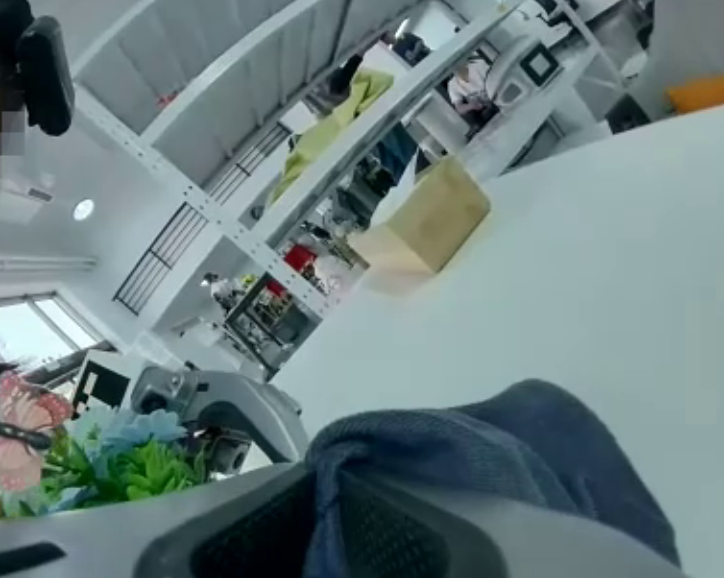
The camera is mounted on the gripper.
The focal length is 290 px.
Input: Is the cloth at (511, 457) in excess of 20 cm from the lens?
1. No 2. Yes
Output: 1.
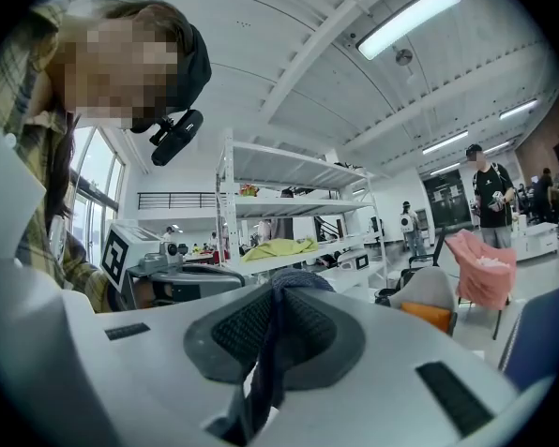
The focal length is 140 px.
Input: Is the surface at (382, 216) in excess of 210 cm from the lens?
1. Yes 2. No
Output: 1.
